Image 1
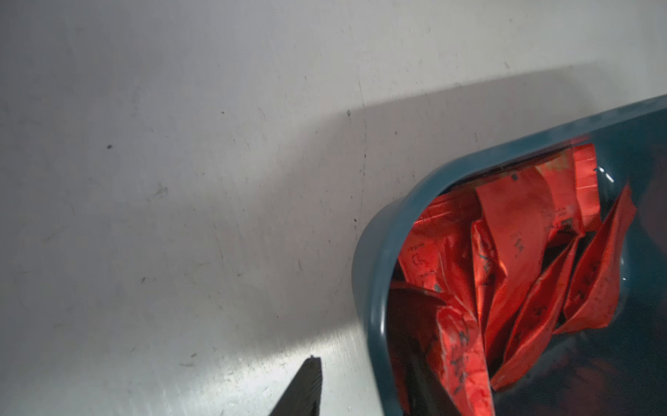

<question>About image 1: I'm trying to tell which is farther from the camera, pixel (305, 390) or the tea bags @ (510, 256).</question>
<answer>The tea bags @ (510, 256)</answer>
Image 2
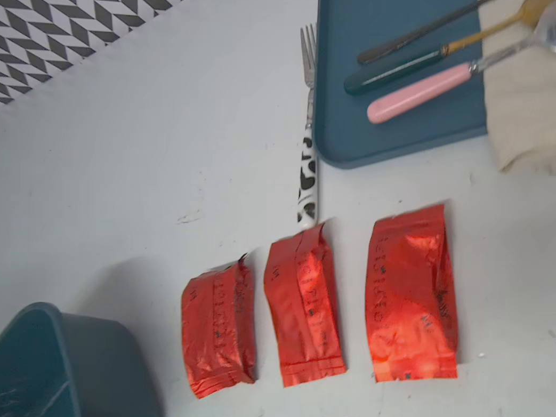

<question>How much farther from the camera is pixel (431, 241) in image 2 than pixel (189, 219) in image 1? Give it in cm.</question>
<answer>8.7 cm</answer>
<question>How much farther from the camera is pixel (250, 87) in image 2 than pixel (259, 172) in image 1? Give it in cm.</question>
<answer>26.1 cm</answer>
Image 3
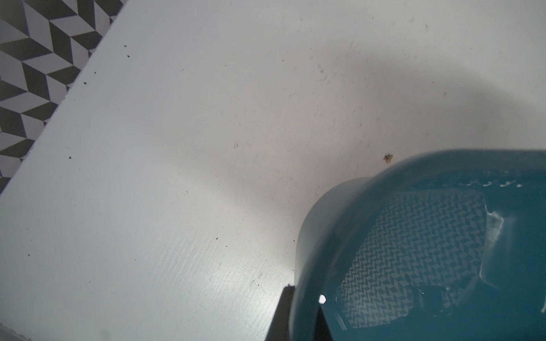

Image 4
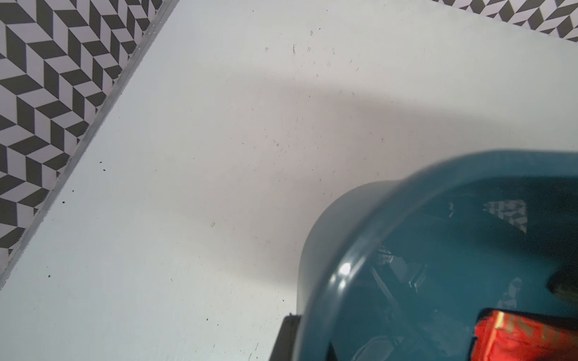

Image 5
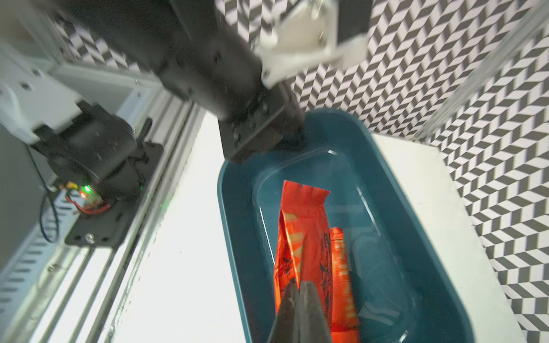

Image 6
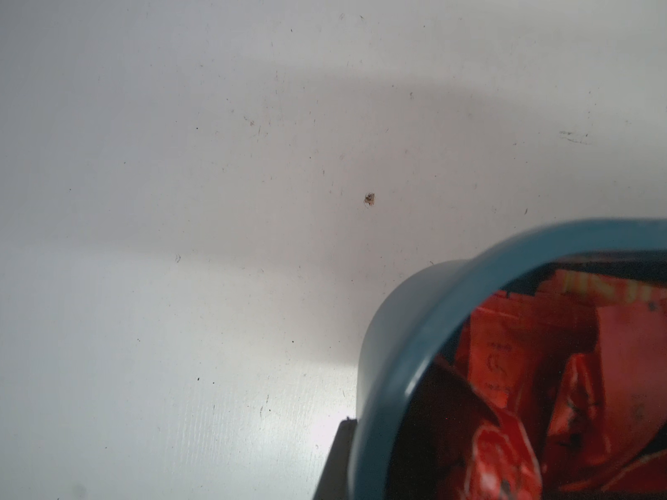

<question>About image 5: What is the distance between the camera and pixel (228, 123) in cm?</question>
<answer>16.6 cm</answer>
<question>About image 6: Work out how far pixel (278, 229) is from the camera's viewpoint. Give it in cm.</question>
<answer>23.9 cm</answer>
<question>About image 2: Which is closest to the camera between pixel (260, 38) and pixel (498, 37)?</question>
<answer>Pixel (498, 37)</answer>
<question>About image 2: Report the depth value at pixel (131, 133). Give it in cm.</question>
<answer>49.3 cm</answer>
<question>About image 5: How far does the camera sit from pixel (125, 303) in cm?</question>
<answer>27.2 cm</answer>
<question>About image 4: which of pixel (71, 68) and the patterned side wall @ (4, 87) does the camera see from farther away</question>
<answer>Pixel (71, 68)</answer>
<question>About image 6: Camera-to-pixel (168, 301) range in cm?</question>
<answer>22.9 cm</answer>
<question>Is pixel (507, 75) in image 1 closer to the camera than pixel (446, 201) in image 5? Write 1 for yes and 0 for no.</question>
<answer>1</answer>
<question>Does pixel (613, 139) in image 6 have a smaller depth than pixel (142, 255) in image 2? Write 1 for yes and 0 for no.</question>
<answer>1</answer>
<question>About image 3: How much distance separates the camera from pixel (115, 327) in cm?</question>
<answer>19.2 cm</answer>
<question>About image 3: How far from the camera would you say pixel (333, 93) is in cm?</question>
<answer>21.1 cm</answer>
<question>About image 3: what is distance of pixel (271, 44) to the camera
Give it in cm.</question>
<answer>21.4 cm</answer>
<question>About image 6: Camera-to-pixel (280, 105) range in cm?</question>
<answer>24.6 cm</answer>
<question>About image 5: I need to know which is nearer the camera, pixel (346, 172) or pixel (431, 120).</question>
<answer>Pixel (346, 172)</answer>
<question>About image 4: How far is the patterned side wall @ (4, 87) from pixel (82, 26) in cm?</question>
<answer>11.0 cm</answer>
